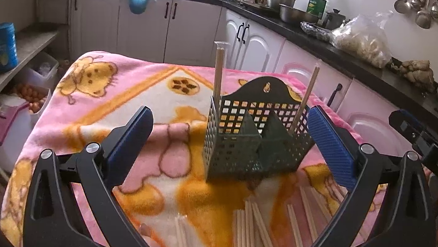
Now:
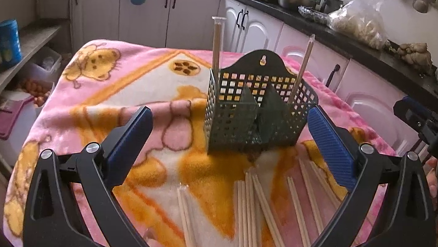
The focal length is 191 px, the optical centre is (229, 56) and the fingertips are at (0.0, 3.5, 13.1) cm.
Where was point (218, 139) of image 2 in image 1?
[217, 168]
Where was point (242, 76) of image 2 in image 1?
[244, 104]
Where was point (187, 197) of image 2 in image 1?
[185, 226]
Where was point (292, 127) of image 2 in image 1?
[294, 155]
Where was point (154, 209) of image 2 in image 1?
[151, 237]
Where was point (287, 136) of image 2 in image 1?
[288, 164]
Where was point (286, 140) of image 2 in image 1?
[287, 167]
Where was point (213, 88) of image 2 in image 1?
[214, 117]
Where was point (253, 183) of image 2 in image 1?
[252, 211]
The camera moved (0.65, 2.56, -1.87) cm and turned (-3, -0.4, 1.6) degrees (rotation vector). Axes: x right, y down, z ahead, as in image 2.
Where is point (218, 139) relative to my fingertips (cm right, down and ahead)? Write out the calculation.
In image 1: (217, 168)
Lens distortion: too large to triangulate
Estimated depth ~ 28.0 cm
Right of the camera ~ -1.8 cm
Down from the camera ~ 13.0 cm
From the fingertips = (right, down, depth) - fingertips = (-1.8, 13.0, 28.0) - (0.0, 3.5, 13.1) = (-1.8, 9.5, 14.9) cm
Between the fingers? no
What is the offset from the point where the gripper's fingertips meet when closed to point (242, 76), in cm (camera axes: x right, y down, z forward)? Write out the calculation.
In image 1: (244, 104)
Lens distortion: small
Corrected for the turn = (244, 104) rotated by (3, 0.4, -1.6) degrees = (246, 93)
Shift in y = 93 - 76 = 17 px
Pixels from centre = 93 - 56 = 37 px
Depth = (focal length * move down - pixels from centre * move ahead) / shift = (191 * 2.56 - 37 * (-1.87)) / 17 = (488.96 - (-69.19)) / 17 = 558.15 / 17 = 32.8 cm
Right of the camera = (x - centre x) * depth / focal length = (242 - 229) * 32.8 / 191 = 2.2 cm
Down from the camera = (y - centre y) * depth / focal length = (76 - 56) * 32.8 / 191 = 3.4 cm
From the fingertips = (right, down, depth) - fingertips = (2.2, 3.4, 32.8) - (0.0, 3.5, 13.1) = (2.2, -0.1, 19.7) cm
Between the fingers? no
